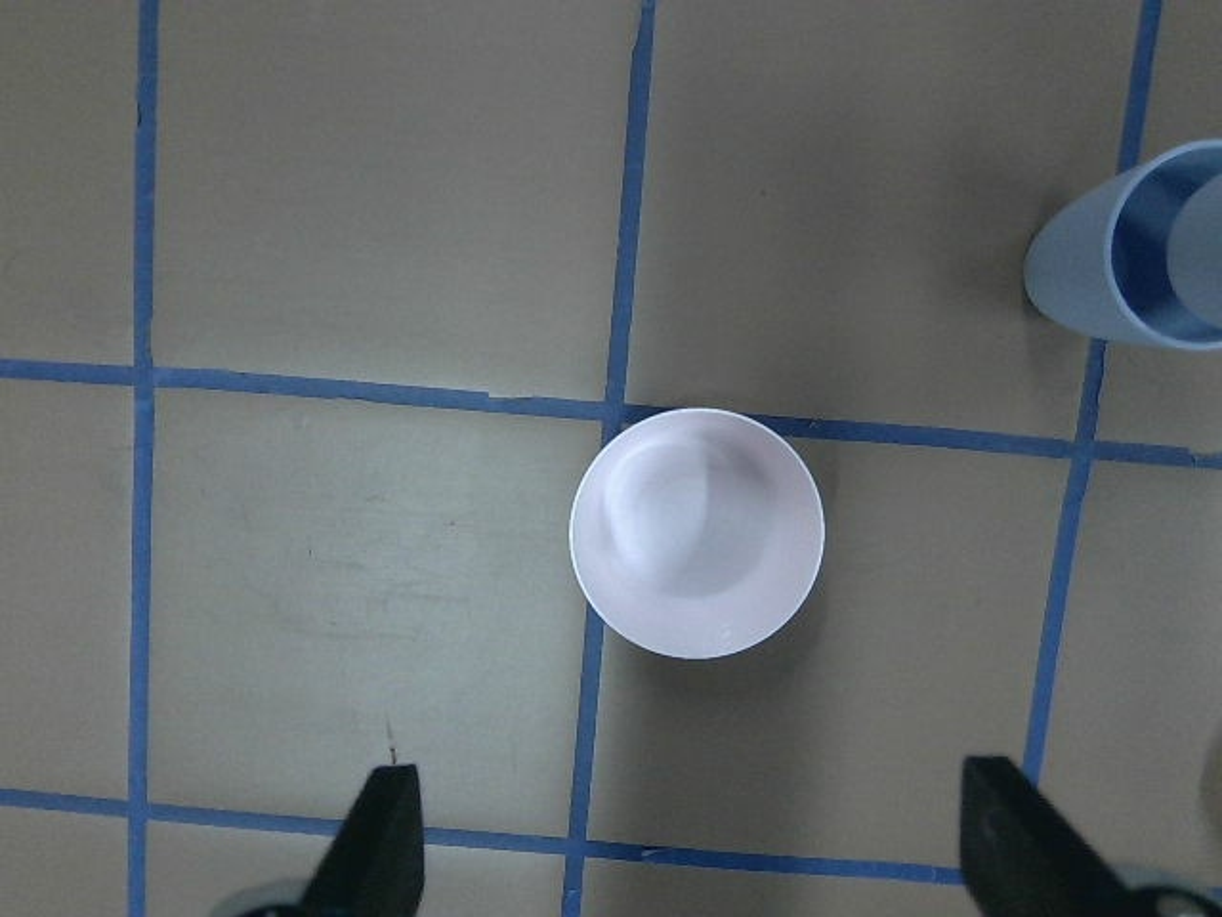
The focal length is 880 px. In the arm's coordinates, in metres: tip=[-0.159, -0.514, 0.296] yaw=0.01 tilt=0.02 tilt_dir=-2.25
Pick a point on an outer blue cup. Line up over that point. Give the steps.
Outer blue cup: pixel (1096, 276)
Where the gripper would land: (649, 503)
Offset right in the image ≈ 0.174 m
Offset up in the image ≈ 0.105 m
Image right, in the arm's axes = (cos(yaw), sin(yaw)) = (cos(0.01), sin(0.01)) = (1.000, 0.010)
Image up, in the arm's axes = (-sin(yaw), cos(yaw)) = (-0.010, 1.000)
Move = offset right * image right + offset up * image up = 0.174 * (1.000, 0.010) + 0.105 * (-0.010, 1.000) = (0.173, 0.107) m
New position = tip + move = (-0.159, -0.514) + (0.173, 0.107) = (0.014, -0.407) m
Length of the move = sqrt(0.173^2 + 0.107^2) = 0.203 m
Lined up to begin with (within 0.02 m)? 0.203 >= 0.02, so no
